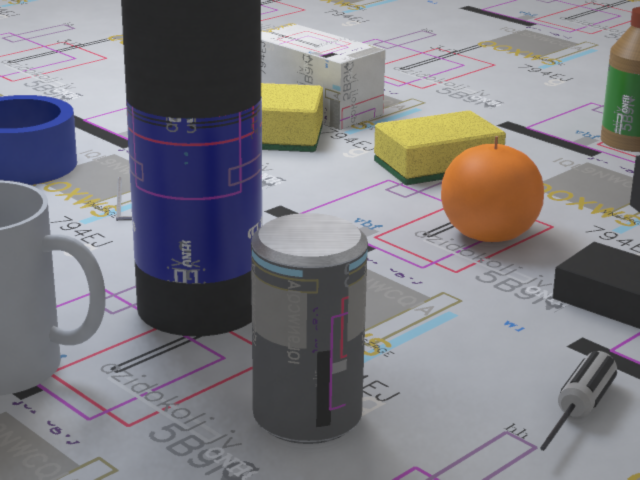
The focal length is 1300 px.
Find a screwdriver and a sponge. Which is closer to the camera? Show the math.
Screwdriver: at (584, 389), depth ≈ 78.3 cm
Sponge: at (430, 144), depth ≈ 111.1 cm
Compare the depths: 78.3 < 111.1
Closer to the camera: screwdriver
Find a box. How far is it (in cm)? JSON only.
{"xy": [328, 69], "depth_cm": 122.3}
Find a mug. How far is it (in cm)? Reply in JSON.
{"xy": [35, 290], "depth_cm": 79.4}
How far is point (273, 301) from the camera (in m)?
0.726
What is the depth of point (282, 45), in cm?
125.8
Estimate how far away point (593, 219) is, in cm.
105.9
